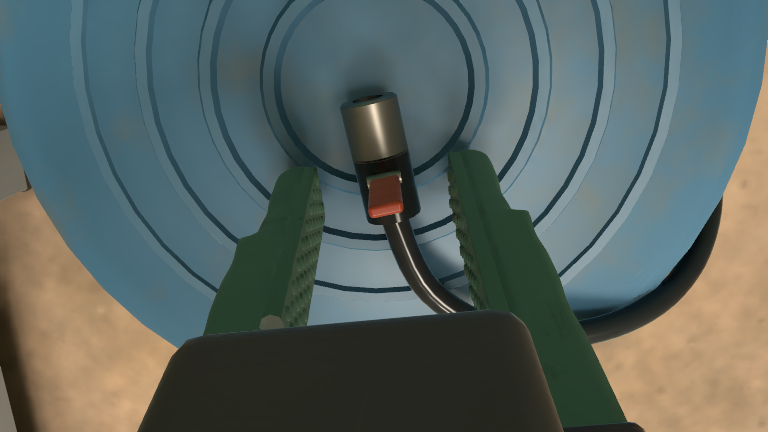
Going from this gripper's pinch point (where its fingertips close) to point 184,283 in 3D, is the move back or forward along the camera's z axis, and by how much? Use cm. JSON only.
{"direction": "forward", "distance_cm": 1.9}

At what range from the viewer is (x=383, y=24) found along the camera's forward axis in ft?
0.532

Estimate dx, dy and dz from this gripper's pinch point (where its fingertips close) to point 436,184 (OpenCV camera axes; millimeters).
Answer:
(16, -1, 8)

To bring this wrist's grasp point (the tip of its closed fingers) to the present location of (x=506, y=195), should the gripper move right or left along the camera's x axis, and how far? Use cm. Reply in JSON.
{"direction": "right", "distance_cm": 3.7}

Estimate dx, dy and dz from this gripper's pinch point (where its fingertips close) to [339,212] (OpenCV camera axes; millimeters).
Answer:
(-14, 8, 12)

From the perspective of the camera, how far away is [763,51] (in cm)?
16.5

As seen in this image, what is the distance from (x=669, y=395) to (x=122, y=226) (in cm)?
37.0

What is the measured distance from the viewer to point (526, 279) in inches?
4.17

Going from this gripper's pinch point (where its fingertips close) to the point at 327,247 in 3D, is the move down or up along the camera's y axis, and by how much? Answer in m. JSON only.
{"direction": "down", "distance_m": 0.019}

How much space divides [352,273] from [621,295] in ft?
0.282

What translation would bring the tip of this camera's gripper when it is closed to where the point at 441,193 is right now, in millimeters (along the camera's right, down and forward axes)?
(17, 2, 9)

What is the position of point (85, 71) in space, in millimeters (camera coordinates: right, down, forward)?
(-85, -41, 166)

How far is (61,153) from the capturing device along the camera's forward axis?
17.4 centimetres

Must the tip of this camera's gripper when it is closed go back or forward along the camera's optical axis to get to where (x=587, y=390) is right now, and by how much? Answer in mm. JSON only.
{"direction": "back", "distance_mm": 86}

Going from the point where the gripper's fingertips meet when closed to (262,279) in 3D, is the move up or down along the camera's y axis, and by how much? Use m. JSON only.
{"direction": "down", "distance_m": 0.021}

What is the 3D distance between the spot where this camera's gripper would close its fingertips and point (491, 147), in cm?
3.4

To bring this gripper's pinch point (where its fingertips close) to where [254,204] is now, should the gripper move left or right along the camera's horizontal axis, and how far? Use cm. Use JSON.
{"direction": "left", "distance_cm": 4.0}

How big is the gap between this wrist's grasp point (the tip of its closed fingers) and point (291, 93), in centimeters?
3.8

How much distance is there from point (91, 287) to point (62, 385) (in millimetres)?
82

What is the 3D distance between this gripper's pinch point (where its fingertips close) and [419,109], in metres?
0.024
